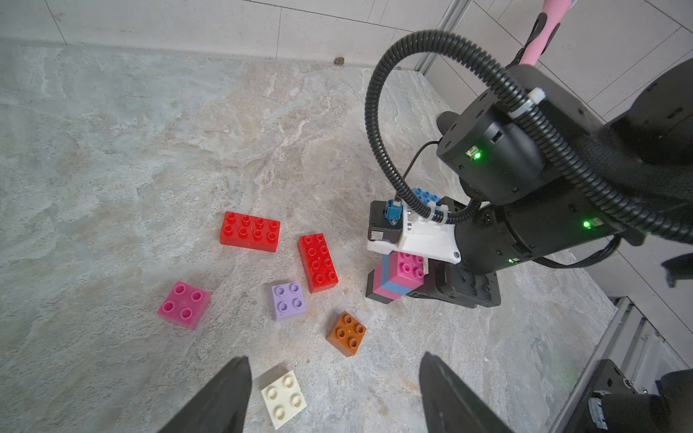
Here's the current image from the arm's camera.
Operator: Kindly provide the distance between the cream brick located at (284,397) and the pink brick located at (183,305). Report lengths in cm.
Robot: 11.8 cm.
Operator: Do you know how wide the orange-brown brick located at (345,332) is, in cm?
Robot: 3.4 cm.
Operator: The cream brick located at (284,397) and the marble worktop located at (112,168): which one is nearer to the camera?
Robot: The cream brick.
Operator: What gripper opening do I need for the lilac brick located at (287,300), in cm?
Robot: 3.0 cm.
